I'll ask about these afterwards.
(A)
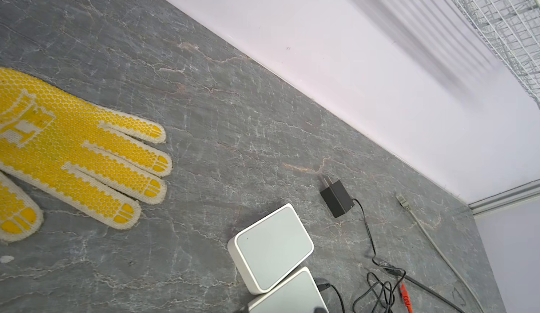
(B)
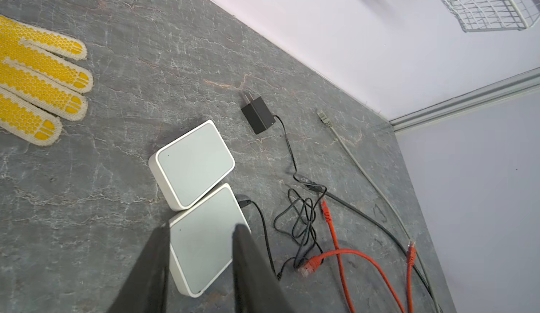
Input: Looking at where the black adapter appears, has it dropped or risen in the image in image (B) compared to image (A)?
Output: Risen
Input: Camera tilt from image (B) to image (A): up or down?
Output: Up
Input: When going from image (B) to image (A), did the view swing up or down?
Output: Up
